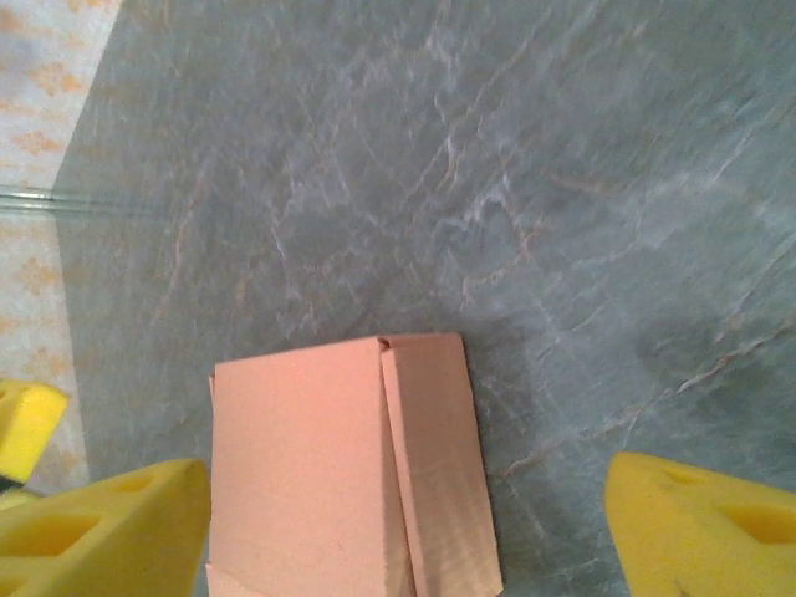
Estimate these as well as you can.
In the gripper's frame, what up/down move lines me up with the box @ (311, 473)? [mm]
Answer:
down 75
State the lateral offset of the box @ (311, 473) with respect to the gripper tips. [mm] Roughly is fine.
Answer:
left 37
